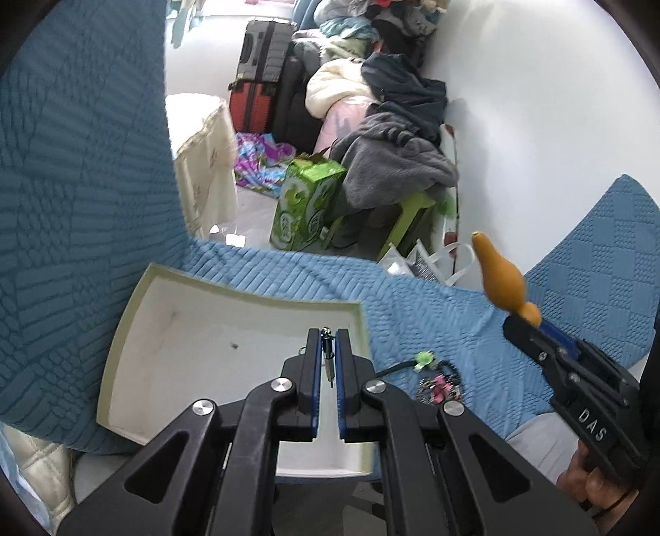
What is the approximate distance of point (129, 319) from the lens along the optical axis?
191mm

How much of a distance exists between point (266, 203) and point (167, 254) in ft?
2.862

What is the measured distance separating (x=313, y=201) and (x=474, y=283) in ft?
1.989

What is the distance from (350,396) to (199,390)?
26.0 cm

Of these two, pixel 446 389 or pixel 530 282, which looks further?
pixel 530 282

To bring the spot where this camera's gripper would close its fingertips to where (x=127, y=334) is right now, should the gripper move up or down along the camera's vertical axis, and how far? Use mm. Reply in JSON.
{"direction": "down", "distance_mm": 27}

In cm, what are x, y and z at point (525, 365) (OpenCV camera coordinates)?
(46.3, 21.9, 42.3)

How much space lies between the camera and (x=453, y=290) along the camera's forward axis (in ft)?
1.612

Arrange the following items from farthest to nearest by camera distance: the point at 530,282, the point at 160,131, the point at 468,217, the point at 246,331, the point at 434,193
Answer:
the point at 468,217, the point at 434,193, the point at 530,282, the point at 246,331, the point at 160,131

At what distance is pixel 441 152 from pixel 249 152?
3.060 feet

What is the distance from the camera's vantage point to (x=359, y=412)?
7.0 centimetres

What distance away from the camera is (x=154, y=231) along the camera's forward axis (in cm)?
25.5

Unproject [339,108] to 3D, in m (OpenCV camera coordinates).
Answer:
(0.054, -0.671, 0.886)

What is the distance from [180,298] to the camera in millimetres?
264

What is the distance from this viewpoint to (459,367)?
0.378 m

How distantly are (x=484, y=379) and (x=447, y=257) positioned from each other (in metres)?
0.521

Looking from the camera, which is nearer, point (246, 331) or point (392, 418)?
point (392, 418)

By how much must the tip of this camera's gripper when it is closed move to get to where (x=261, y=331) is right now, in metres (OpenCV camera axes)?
(-0.084, 0.044, 0.188)

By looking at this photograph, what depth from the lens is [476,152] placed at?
74.5 cm

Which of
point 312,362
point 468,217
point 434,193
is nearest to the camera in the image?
point 312,362

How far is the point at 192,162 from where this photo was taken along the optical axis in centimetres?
41.4

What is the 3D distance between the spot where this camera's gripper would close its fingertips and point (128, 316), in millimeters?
202

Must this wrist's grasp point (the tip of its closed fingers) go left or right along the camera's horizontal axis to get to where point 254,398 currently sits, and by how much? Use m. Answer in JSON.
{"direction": "left", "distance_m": 0.022}

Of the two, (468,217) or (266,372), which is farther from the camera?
(468,217)

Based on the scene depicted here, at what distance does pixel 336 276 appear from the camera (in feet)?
1.384

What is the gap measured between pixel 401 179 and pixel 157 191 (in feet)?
1.928

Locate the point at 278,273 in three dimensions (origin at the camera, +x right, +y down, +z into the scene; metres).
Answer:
(-0.076, 0.002, 0.397)
